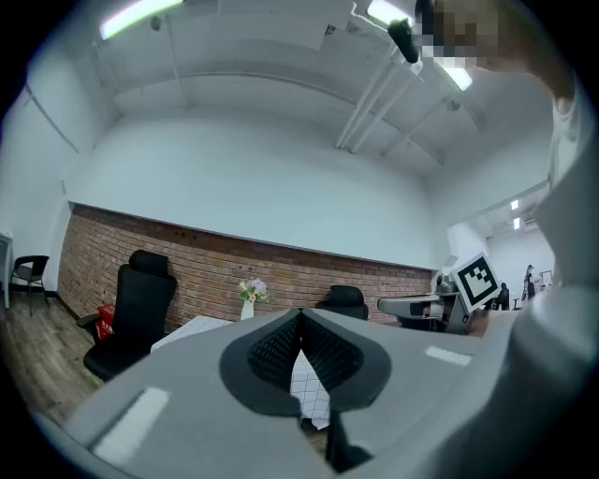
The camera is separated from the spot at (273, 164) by 4.1 feet.
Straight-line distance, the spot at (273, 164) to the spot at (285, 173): 0.5 feet.
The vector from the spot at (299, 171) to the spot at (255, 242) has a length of 2.6 feet.
